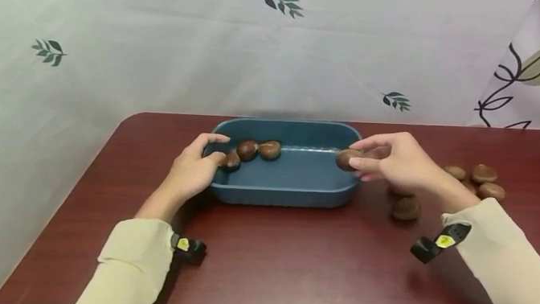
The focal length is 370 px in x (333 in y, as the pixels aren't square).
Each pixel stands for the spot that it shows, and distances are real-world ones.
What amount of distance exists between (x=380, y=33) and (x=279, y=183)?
12.04 inches

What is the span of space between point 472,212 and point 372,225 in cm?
19.5

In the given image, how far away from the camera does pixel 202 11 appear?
0.575m

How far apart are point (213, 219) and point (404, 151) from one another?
31.0cm

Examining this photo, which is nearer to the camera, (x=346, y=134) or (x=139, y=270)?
(x=139, y=270)

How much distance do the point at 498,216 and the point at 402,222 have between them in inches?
7.49

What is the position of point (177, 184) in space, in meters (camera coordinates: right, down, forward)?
(-0.117, 0.046, 0.510)

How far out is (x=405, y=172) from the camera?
1.362 feet

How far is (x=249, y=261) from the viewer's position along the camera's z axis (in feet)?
1.710

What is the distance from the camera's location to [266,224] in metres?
0.570

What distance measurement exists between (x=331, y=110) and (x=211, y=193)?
275mm

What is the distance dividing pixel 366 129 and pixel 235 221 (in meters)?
0.311

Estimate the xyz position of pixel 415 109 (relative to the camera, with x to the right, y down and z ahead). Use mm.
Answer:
(272, -89, 662)

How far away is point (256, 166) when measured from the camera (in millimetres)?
644

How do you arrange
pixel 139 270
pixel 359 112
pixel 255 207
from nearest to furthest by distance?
1. pixel 139 270
2. pixel 255 207
3. pixel 359 112

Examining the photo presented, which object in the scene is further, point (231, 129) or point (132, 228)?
point (231, 129)

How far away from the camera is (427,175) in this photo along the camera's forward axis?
1.324ft

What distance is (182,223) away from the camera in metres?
0.582

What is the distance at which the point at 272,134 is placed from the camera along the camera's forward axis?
0.643 m

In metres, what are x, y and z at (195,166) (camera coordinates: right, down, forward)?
(-0.100, 0.022, 0.533)

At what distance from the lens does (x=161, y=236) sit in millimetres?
471

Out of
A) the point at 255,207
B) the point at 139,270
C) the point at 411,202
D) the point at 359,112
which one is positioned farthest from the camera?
the point at 359,112

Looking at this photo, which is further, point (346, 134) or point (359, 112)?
point (359, 112)
